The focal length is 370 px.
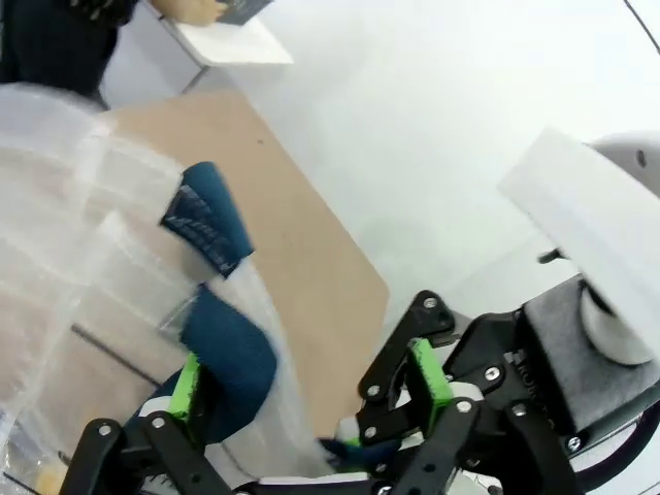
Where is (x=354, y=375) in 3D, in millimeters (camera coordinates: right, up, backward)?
(28, -183, -602)

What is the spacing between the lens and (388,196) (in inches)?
54.38

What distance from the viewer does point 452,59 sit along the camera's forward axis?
1.06 m

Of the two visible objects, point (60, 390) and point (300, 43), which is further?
point (300, 43)

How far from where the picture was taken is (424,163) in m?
1.27

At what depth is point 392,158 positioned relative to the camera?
1305 mm

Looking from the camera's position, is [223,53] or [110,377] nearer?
[110,377]

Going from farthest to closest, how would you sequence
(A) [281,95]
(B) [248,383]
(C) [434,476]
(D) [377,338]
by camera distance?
(A) [281,95] → (D) [377,338] → (B) [248,383] → (C) [434,476]

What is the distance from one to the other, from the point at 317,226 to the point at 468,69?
80.1 centimetres

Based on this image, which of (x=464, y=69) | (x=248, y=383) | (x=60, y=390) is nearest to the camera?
(x=248, y=383)

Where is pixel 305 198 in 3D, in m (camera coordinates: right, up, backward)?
(-0.067, 0.143, -0.772)

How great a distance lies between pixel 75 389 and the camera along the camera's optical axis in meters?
0.26

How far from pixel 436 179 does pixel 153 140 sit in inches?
40.67

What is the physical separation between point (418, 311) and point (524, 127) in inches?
47.58

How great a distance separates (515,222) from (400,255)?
1.545 feet

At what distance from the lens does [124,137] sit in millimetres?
432

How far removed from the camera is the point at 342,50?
3.798 feet

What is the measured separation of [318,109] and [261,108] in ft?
0.83

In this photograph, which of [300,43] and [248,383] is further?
[300,43]

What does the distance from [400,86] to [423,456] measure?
1.28 metres

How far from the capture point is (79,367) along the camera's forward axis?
0.27 meters

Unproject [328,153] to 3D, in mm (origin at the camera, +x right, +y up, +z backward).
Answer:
(-35, 433, -1375)

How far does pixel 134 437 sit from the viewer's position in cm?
8.8
